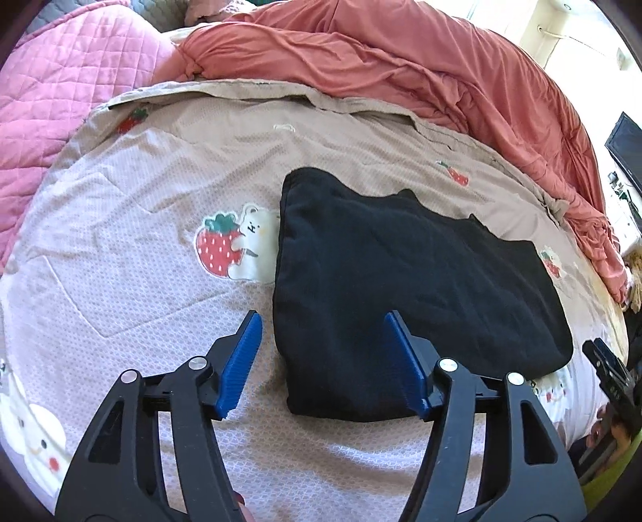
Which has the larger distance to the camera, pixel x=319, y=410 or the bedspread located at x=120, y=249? The bedspread located at x=120, y=249 is the more distant one.
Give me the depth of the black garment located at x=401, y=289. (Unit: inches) I'd say 7.7 inches.
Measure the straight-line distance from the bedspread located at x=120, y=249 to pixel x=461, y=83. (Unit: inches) The distance is about 29.5 inches.
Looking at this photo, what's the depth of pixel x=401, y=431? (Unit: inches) I'd estimate 5.7 inches.
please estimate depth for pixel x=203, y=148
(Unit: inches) Pixel x=203, y=148 sits about 10.9 inches away.
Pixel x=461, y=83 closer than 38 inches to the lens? yes
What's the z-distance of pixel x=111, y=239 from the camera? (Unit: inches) 7.0 inches, roughly.
